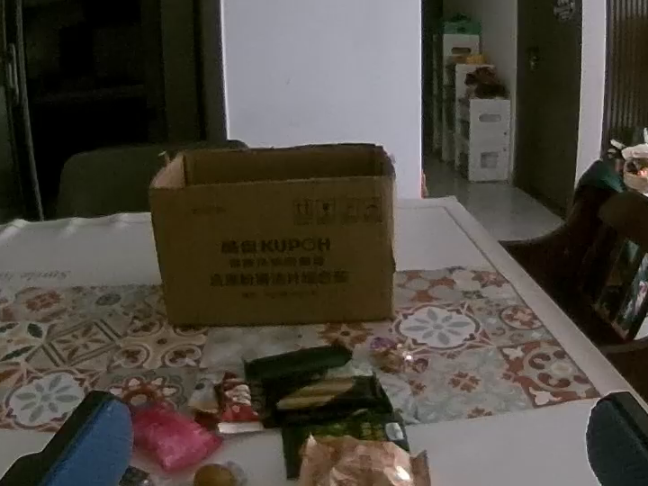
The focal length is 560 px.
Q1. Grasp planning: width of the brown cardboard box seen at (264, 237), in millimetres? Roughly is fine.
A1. Just about 226 mm.

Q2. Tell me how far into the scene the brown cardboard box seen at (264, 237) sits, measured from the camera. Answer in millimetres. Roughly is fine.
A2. 511 mm.

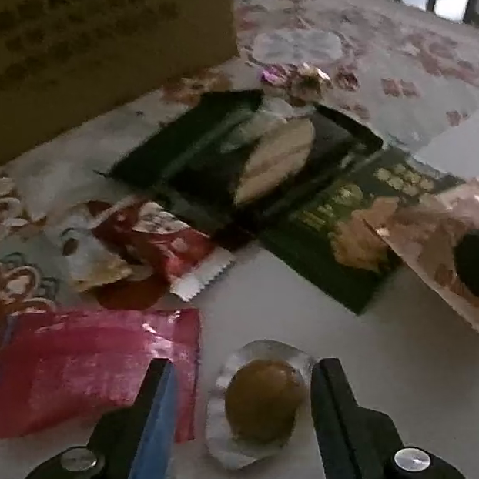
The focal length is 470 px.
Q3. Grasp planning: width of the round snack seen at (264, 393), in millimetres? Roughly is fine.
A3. Just about 23 mm.

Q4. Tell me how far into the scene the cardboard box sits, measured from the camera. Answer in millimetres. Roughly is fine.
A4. 233 mm.

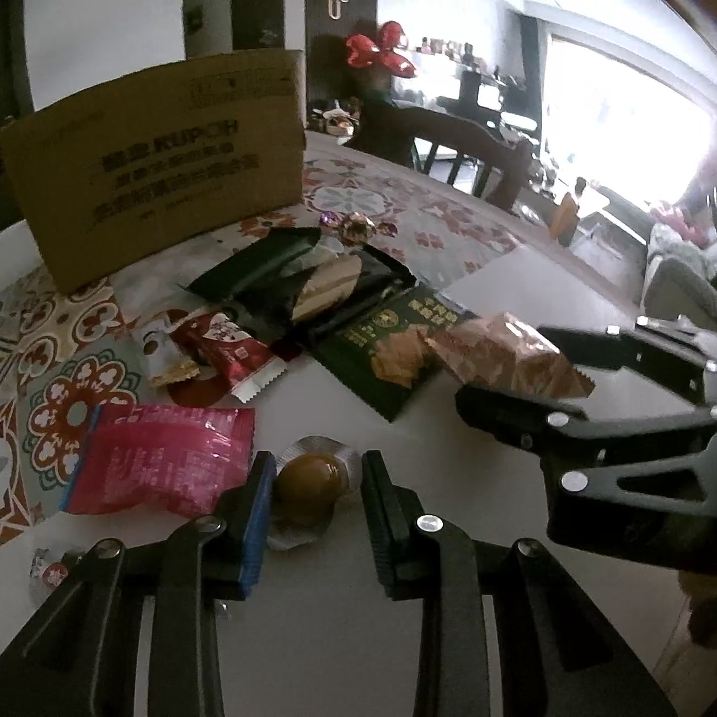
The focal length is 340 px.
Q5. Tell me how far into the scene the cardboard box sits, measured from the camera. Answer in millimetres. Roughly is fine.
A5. 179 mm.

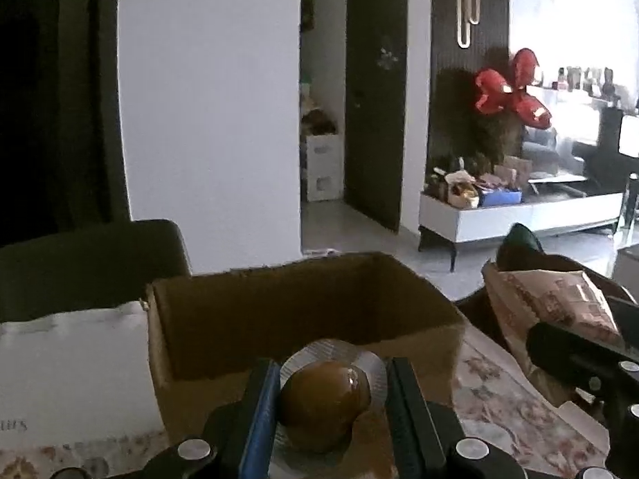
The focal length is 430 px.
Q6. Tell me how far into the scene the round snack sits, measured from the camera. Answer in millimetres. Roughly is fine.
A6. 110 mm.

